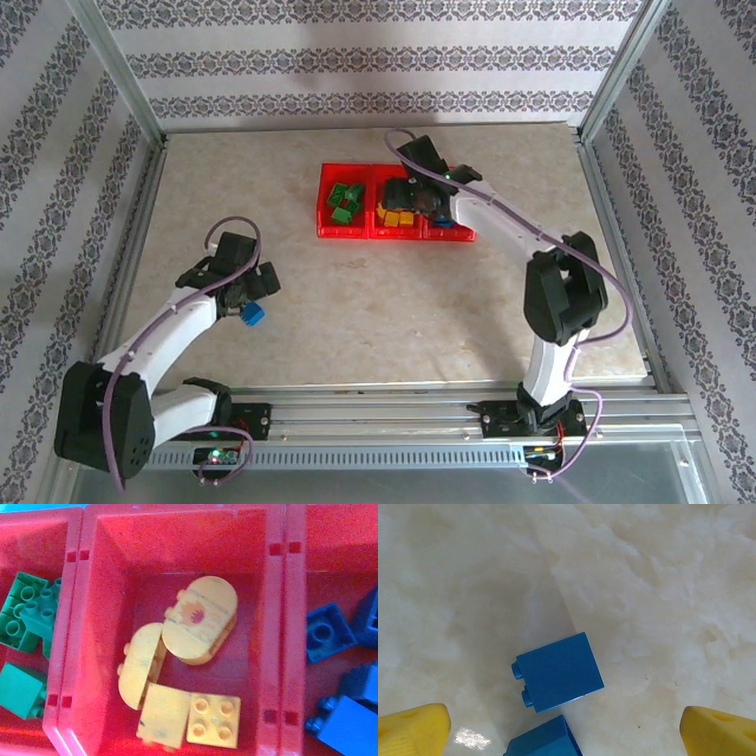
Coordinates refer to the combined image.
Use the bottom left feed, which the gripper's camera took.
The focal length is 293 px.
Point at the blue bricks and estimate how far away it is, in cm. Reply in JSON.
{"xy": [359, 731], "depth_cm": 17.5}
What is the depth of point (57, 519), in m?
0.185
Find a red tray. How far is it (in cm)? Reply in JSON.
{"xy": [275, 638], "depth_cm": 14.9}
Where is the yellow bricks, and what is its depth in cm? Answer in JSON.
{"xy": [197, 627], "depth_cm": 20.2}
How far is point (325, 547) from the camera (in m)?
0.190
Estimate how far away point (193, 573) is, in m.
0.240
